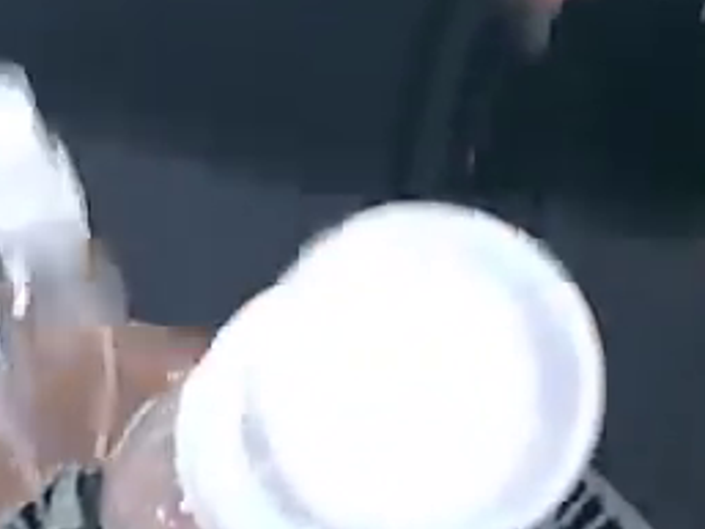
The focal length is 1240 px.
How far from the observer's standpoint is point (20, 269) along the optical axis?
1.059ft

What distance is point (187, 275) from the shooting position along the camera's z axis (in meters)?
0.43

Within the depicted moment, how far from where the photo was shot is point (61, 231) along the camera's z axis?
1.053 ft

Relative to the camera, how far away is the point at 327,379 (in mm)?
90

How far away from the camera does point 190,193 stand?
0.47 m

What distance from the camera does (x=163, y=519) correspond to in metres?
0.11

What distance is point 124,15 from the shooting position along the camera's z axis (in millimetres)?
706

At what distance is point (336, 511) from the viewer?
88 millimetres

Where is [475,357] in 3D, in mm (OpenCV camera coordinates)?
(9, 7, 88)

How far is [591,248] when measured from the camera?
1.511 ft
